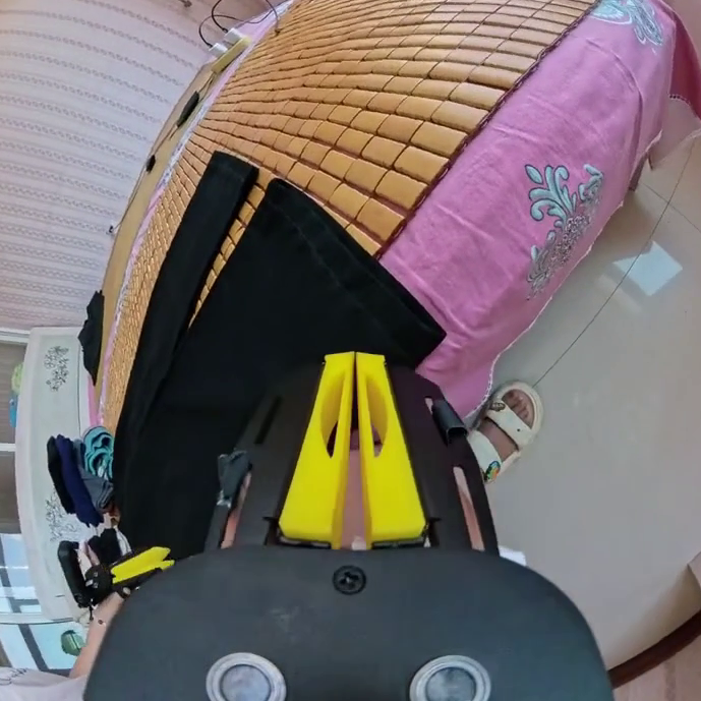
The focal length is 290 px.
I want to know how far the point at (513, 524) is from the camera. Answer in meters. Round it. approximately 0.54 meters
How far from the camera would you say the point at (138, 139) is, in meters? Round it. approximately 1.13 meters
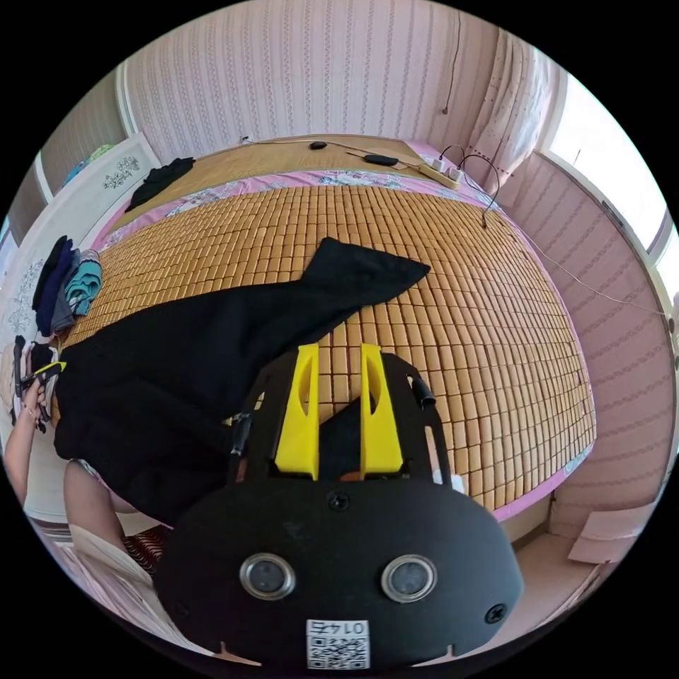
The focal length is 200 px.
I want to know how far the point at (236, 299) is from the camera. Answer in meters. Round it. approximately 0.32 meters
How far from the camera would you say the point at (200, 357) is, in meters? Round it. approximately 0.28 meters
